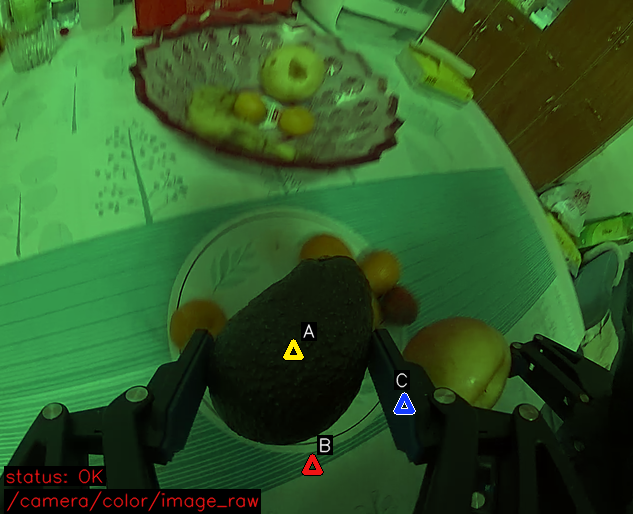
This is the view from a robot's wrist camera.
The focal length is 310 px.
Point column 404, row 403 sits 7.9 cm from the camera.
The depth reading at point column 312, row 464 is 19.8 cm.
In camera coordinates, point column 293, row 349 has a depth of 9.4 cm.
